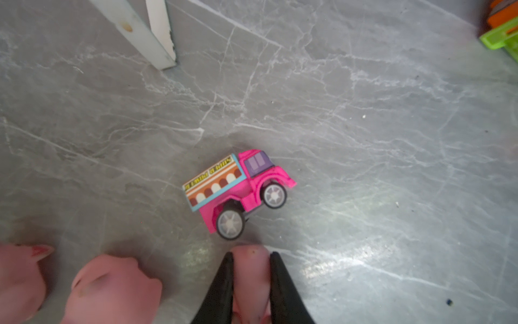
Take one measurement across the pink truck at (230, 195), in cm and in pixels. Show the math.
True size ≈ 4.2 cm
Opposite edges: (202, 216), (274, 165)
Apparent size = sqrt((274 - 202)^2 + (216 - 165)^2) = 88 px
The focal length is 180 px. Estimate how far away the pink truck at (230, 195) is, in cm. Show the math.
Depth = focal length * true size / apparent size = 180 * 4.2 / 88 = 8.6 cm
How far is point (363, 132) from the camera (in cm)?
11.0
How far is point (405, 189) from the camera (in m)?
0.108
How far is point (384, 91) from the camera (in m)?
0.111
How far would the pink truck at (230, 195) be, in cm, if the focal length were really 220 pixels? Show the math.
Depth = focal length * true size / apparent size = 220 * 4.2 / 88 = 10.5 cm
